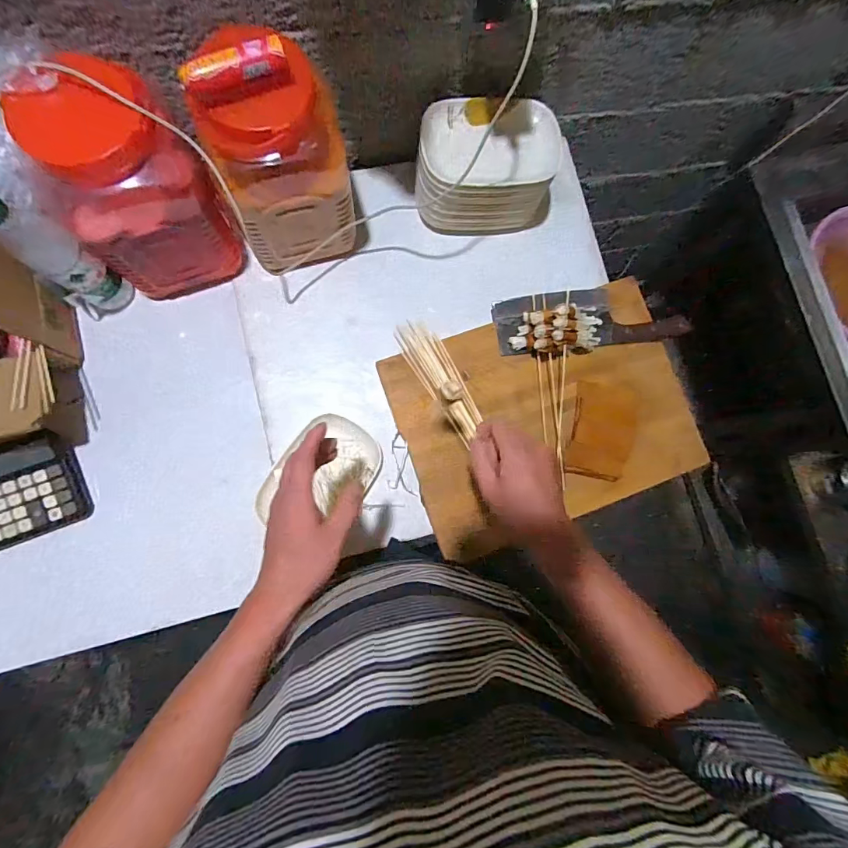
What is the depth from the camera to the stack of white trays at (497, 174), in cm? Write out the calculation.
Opposite edges: (416, 166), (560, 166)
Actual span across the view ≈ 22.0 cm
Span in the image = 560 - 416 = 144 px
Focal length ≈ 440 px
Depth = focal length * actual span / span in the image = 440 * 22.0 / 144 = 67.2 cm
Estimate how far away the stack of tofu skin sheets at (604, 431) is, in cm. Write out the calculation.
Opposite edges: (610, 382), (594, 478)
Actual span across the view ≈ 14.8 cm
Span in the image = sqrt((610 - 594)^2 + (478 - 382)^2) = 97 px
Depth = focal length * actual span / span in the image = 440 * 14.8 / 97 = 67.1 cm
